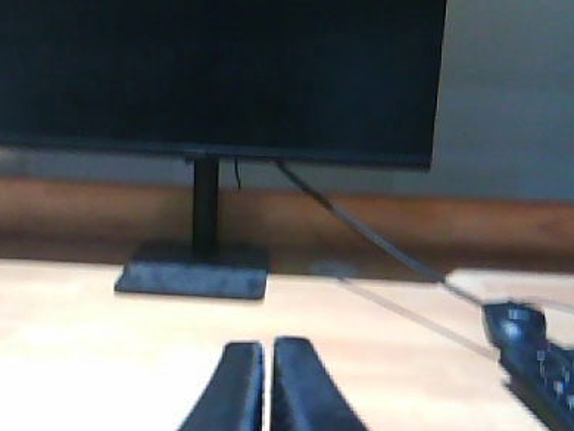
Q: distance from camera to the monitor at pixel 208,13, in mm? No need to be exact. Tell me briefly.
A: 795mm from the camera.
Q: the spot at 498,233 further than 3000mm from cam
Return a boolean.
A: False
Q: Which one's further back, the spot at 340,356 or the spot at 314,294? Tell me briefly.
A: The spot at 314,294.
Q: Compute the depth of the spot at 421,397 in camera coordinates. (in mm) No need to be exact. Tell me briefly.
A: Looks like 639mm.
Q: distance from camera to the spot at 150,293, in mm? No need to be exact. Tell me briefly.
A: Depth: 833mm.
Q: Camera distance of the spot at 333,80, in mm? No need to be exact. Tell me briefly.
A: Roughly 821mm.
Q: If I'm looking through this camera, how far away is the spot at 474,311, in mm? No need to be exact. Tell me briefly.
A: About 855mm.
